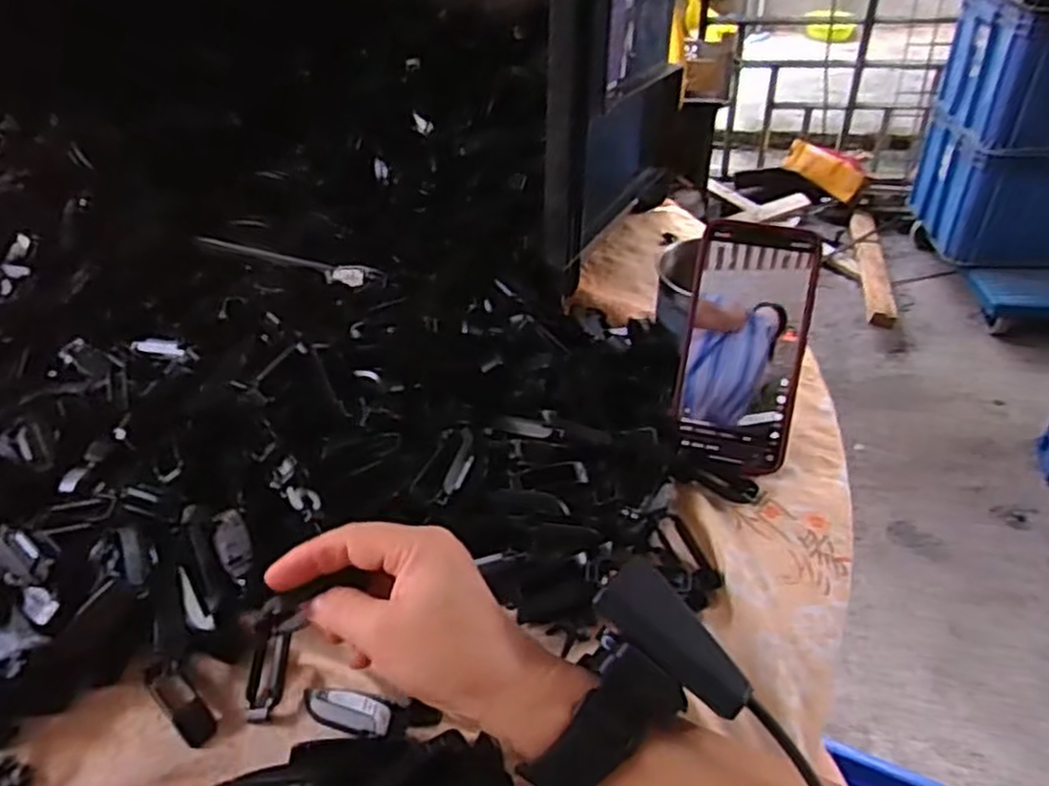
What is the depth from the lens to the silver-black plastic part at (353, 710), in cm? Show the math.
Edge pixels: (303, 700), (392, 722)
Physical size parallel to the image plane ~ 4.4 cm
Size in the image = sqrt((392 - 303)**2 + (722 - 700)**2) = 92 px
Focal length ~ 760 px
Distance = focal length * physical size / size in the image = 760 * 4.4 / 92 = 36.3 cm
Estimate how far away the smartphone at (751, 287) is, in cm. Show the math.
Edge pixels: (759, 222), (724, 464)
Physical size parallel to the image plane ~ 16.1 cm
Size in the image = sqrt((759 - 724)**2 + (464 - 222)**2) = 245 px
Distance = focal length * physical size / size in the image = 760 * 16.1 / 245 = 49.9 cm
